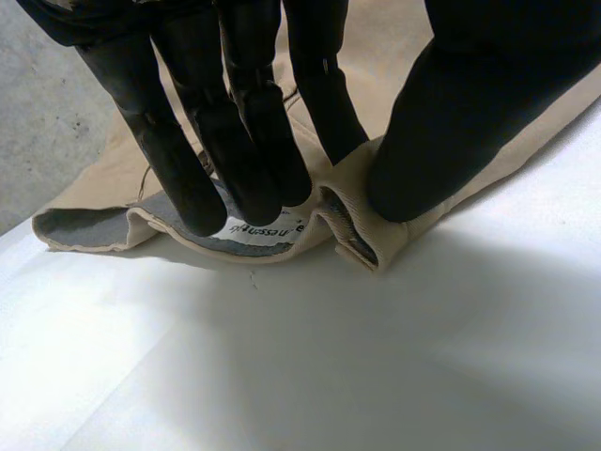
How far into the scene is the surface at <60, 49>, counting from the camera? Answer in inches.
22.9
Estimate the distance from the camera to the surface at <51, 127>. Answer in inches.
22.6
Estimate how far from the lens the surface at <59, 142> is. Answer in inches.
22.9
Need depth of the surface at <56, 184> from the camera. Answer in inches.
22.8
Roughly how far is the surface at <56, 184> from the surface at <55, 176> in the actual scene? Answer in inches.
0.5
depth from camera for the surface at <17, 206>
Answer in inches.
21.4
